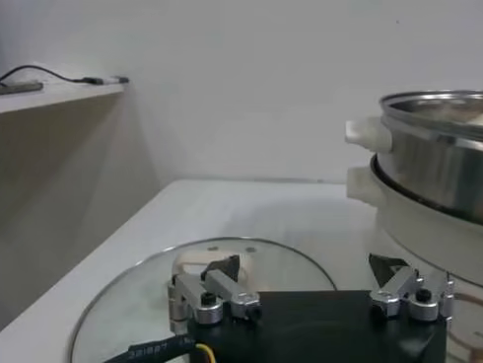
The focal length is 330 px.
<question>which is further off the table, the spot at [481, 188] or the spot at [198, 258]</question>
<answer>It's the spot at [481, 188].</answer>
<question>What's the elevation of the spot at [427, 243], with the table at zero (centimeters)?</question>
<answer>Its height is 11.0cm.</answer>
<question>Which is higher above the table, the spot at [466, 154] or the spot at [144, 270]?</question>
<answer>It's the spot at [466, 154].</answer>
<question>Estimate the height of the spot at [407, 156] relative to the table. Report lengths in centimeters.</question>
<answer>Its height is 18.1cm.</answer>
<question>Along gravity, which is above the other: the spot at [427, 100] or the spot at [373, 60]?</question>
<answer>It's the spot at [373, 60].</answer>
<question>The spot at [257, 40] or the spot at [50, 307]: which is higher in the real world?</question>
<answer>The spot at [257, 40] is higher.</answer>
